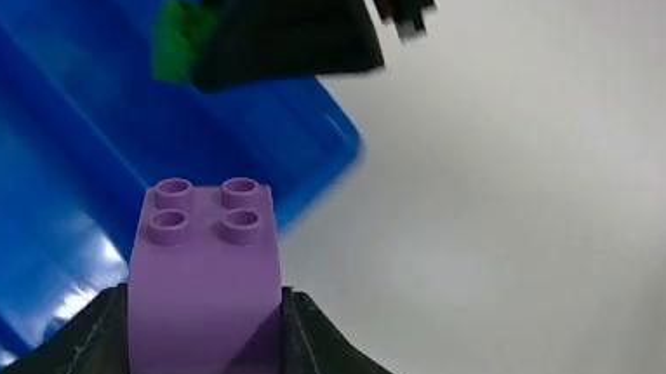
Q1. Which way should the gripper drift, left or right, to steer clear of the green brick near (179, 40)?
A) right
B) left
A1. A) right

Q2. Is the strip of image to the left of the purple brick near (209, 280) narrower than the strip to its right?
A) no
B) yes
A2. B) yes

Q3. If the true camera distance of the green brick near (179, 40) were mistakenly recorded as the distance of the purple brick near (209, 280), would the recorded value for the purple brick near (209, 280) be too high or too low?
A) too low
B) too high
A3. B) too high

